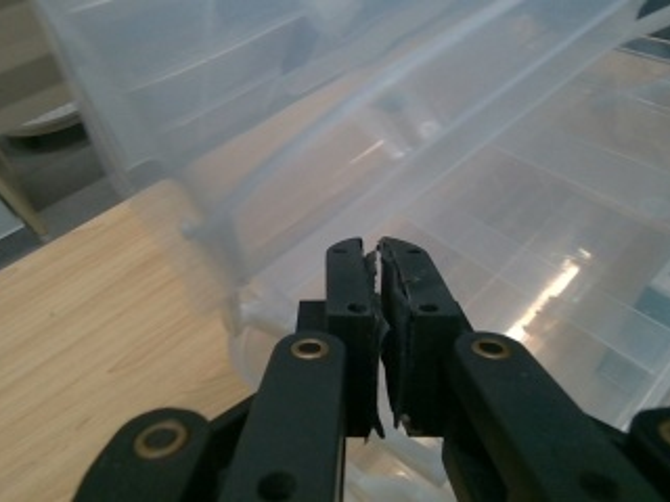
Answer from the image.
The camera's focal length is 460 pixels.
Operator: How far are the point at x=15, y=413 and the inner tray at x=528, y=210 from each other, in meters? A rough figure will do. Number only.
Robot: 0.43
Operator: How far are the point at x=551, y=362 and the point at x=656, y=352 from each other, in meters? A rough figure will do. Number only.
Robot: 0.07
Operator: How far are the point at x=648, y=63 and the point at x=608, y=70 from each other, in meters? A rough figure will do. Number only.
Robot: 0.04
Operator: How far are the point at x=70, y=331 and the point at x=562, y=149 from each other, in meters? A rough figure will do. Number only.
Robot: 0.47
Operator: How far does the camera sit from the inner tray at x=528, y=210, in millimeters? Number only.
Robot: 389
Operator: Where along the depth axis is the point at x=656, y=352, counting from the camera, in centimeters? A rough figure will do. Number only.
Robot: 29
